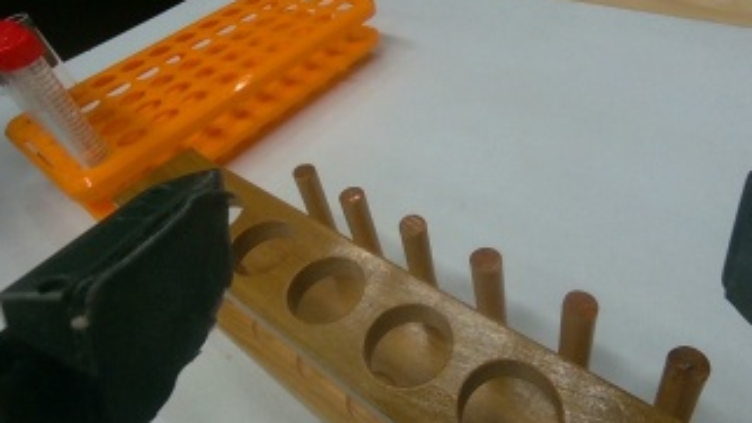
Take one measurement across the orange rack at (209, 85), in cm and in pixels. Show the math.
Real span: about 23.5 cm
Edge pixels: (47, 176), (372, 7)
Span in the image = sqrt((372 - 47)^2 + (176 - 7)^2) = 366 px
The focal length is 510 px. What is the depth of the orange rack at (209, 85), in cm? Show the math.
Distance from the camera = focal length * real span / span in the image = 510 * 23.5 / 366 = 32.7 cm
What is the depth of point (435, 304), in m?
0.14
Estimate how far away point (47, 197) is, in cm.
34.4
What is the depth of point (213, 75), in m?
0.34
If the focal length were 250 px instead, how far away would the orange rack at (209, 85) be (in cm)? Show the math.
Distance from the camera = focal length * real span / span in the image = 250 * 23.5 / 366 = 16.1 cm
